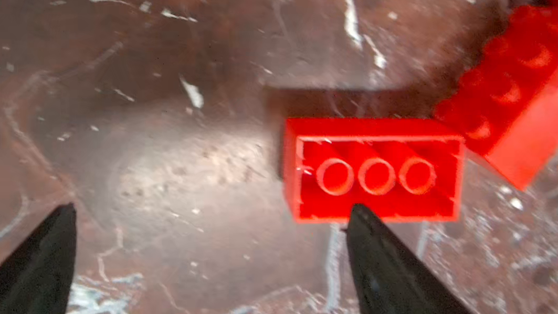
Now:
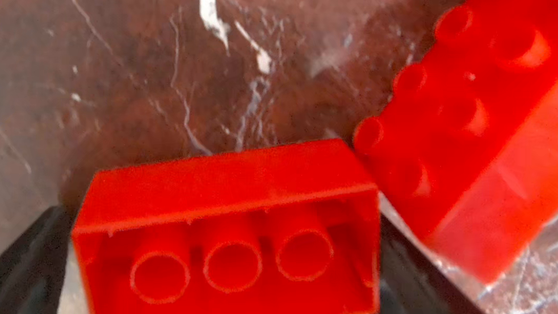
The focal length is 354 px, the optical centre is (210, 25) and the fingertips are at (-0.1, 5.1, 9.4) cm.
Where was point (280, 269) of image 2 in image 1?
[402, 182]
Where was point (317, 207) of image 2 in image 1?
[425, 147]
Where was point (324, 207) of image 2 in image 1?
[429, 147]
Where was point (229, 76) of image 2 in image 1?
[358, 68]
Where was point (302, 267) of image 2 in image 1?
[416, 183]
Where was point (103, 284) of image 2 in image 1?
[304, 175]
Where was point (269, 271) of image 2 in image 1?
[396, 183]
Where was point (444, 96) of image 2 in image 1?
[492, 83]
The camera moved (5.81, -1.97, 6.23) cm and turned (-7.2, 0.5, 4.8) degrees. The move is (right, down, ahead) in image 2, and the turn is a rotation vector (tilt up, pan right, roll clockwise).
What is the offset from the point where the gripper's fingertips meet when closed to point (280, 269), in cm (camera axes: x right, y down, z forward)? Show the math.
In image 1: (402, 182)
Lens distortion: small
Corrected for the turn = (402, 182) rotated by (7.2, -0.5, -4.8) degrees = (400, 115)
Parallax in y = 115 - 269 = -154 px
Pixels from centre = 115 - 25 = 90 px
Depth = (focal length * move down - pixels from centre * move ahead) / parallax = (354 * (-1.97) - 90 * 6.23) / (-154) = (-697.38 - 560.7) / (-154) = -1258.08 / (-154) = 8.2 cm
Right of the camera ~ 1.6 cm
Down from the camera ~ 5.3 cm
From the fingertips = (right, down, depth) - fingertips = (1.6, 5.3, 8.2) - (-0.1, 5.1, 9.4) = (1.7, 0.2, -1.2) cm
If I closed now, would that point be between the fingertips? yes
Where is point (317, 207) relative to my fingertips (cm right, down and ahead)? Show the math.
In image 1: (425, 147)
Lens distortion: small
Corrected for the turn = (425, 147) rotated by (7.2, -0.5, -4.8) degrees = (421, 81)
Parallax in y = 81 - 207 = -126 px
Pixels from centre = 81 - 25 = 56 px
Depth = (focal length * move down - pixels from centre * move ahead) / parallax = (354 * (-1.97) - 56 * 6.23) / (-126) = (-697.38 - 348.88) / (-126) = -1046.26 / (-126) = 8.3 cm
Right of the camera ~ 2.5 cm
Down from the camera ~ 4.0 cm
From the fingertips = (right, down, depth) - fingertips = (2.5, 4.0, 8.3) - (-0.1, 5.1, 9.4) = (2.6, -1.1, -1.1) cm
If I closed now, would that point be between the fingertips? maybe
